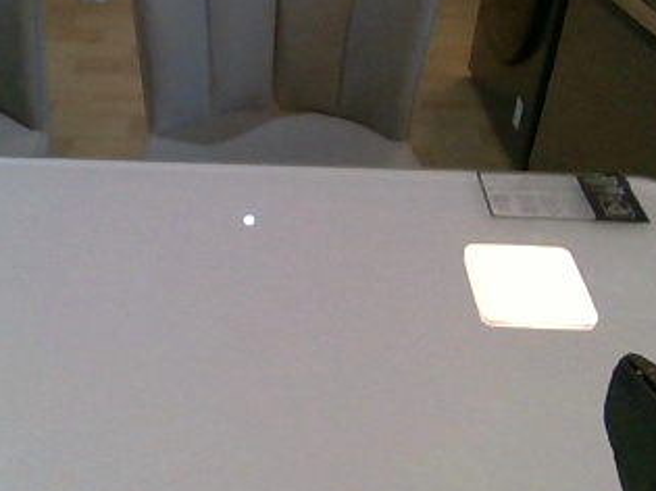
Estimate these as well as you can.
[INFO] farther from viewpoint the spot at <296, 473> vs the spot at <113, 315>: the spot at <113, 315>
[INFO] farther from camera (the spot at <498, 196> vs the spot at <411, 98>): the spot at <411, 98>
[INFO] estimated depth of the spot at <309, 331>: 63.6 cm
